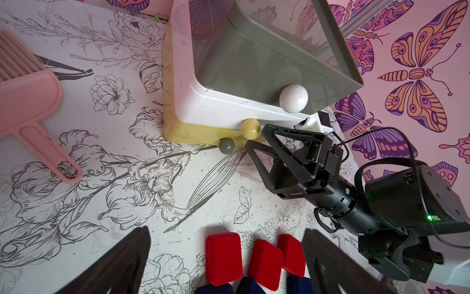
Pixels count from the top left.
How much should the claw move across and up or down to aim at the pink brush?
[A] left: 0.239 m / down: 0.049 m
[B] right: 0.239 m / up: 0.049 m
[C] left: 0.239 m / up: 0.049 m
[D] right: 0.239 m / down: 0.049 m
C
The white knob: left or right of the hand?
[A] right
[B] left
A
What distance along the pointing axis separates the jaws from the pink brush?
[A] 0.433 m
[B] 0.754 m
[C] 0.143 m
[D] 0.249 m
C
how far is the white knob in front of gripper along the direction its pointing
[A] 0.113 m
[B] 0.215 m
A
